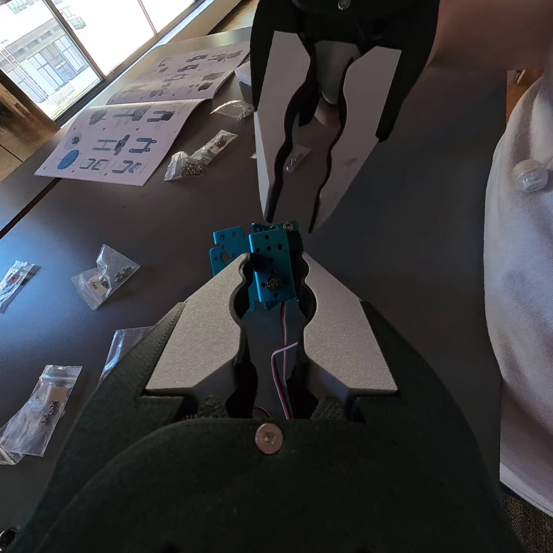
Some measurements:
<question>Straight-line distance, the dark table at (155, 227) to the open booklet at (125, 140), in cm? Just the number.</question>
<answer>22.9</answer>
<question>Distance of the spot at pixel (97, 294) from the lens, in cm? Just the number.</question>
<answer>23.0</answer>
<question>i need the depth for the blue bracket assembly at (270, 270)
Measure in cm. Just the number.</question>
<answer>14.1</answer>
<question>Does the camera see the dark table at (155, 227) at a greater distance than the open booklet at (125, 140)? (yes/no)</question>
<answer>No.</answer>
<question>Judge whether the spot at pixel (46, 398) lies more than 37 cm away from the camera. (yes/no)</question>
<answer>No.</answer>
